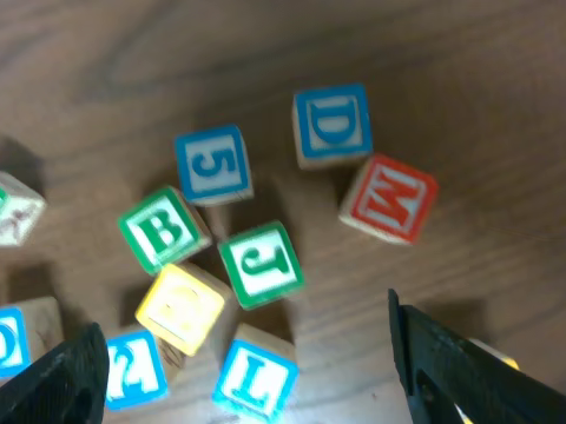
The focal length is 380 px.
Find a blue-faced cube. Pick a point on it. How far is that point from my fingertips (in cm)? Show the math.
Where the fingertips would meet: at (238, 350), depth ≈ 9.5 cm
Blue-faced cube: at (330, 110), depth ≈ 16.8 cm
Ahead = object depth − fingertip depth = 16.8 − 9.5 = 7.3 cm
Right of the fingertips ≈ 4.0 cm
Down from the fingertips ≈ -7.9 cm
Total distance = √(ahead² + right² + down²) = √(7.3² + 4.0² + (-7.9)²) = 11.5 cm
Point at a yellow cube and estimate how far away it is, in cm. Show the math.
Position in the image: (181, 306)
Opposite edges: (152, 286), (212, 323)
Apparent size = √((212 − 152)² + (323 − 286)²) = 70 px
True size ≈ 3.1 cm
Depth = focal length × true size ÷ apparent size = 380 × 3.1 ÷ 70 = 16.8 cm
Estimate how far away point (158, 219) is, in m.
0.173
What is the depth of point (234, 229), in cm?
19.9
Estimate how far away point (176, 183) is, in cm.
20.4
